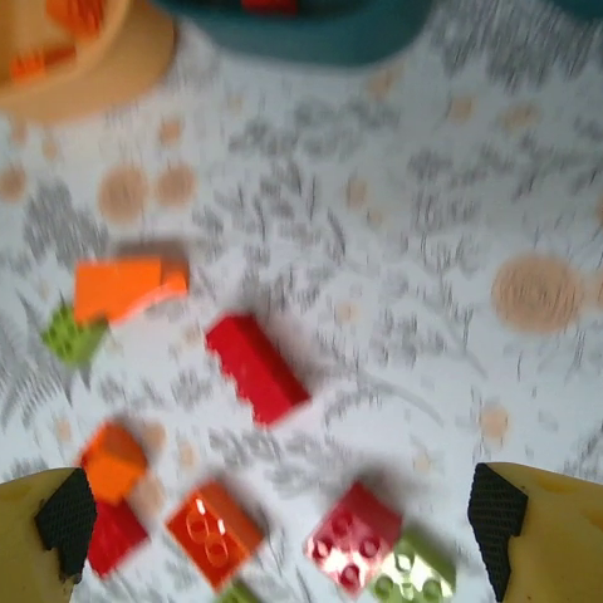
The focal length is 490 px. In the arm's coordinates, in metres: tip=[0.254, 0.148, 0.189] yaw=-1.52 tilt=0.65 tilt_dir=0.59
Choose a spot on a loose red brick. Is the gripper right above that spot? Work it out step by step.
Loose red brick: at (256, 367)
Where the gripper would land: (402, 400)
Offset right in the picture ≈ -0.069 m
Offset up in the picture ≈ 0.020 m
Picture right, in the arm's axes = (cos(yaw), sin(yaw)) = (cos(-1.52), sin(-1.52)) = (0.051, -0.999)
Picture up, in the arm's axes = (-sin(yaw), cos(yaw)) = (0.999, 0.051)
Move = offset right * picture right + offset up * picture up = -0.069 * (0.051, -0.999) + 0.020 * (0.999, 0.051) = (0.016, 0.070) m
Goal = tip + move = (0.254, 0.148) + (0.016, 0.070) = (0.270, 0.218) m
Length of the move = sqrt(0.016^2 + 0.070^2) = 0.072 m
Lined up (within 0.02 m)? 0.072 >= 0.02, so no
